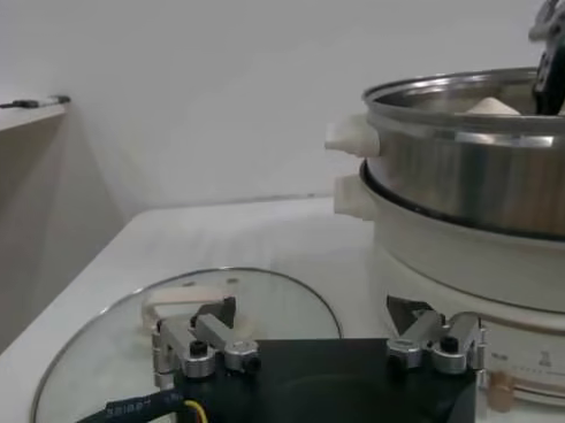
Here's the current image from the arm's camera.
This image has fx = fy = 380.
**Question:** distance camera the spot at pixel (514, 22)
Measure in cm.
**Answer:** ~58.2 centimetres

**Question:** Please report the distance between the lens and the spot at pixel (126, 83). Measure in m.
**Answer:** ~0.646 metres

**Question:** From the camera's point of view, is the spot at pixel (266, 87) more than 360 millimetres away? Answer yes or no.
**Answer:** Yes

